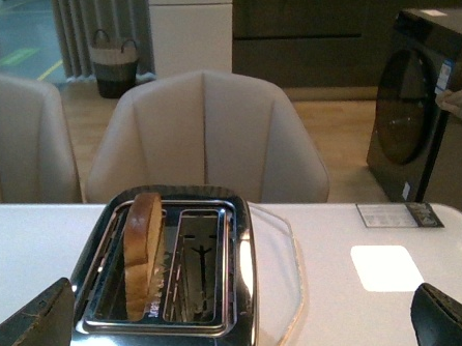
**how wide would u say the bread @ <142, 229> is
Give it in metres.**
approx. 0.025 meters

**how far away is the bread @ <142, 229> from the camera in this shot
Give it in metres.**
approx. 0.335 meters

